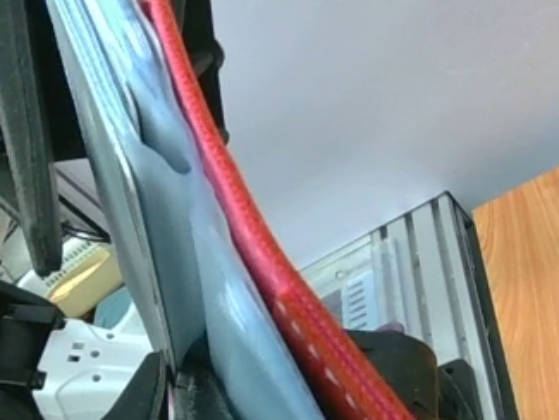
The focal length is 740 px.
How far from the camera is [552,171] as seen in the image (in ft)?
2.255

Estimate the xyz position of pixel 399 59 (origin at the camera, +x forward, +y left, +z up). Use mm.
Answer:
(669, -102, 129)

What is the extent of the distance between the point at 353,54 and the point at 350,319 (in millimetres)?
249

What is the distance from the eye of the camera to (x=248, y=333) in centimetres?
10.9

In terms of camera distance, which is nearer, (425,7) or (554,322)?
(554,322)

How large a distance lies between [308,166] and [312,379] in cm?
64.3

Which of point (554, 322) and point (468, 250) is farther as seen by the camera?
point (468, 250)

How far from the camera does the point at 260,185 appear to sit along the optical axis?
75.8 cm

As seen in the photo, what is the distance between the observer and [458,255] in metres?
0.692

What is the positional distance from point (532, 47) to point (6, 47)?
1.897 ft

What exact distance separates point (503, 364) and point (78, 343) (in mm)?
326

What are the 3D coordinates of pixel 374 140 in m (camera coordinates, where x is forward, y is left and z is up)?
(0.722, -0.088, 0.064)

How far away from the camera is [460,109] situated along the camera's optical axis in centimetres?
69.7

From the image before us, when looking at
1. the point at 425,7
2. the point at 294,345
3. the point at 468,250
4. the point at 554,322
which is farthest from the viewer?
the point at 468,250

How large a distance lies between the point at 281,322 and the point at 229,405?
1.5 cm

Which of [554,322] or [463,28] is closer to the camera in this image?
[554,322]

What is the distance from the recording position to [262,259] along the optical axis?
11.2 cm

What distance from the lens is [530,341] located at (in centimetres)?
57.9

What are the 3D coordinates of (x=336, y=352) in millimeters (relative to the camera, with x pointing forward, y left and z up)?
(103, -8, -20)

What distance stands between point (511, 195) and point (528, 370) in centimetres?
19.2

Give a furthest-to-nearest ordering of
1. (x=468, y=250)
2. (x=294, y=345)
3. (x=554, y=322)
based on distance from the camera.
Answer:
(x=468, y=250), (x=554, y=322), (x=294, y=345)

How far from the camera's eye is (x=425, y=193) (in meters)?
0.761

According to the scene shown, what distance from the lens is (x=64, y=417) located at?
47.0 cm
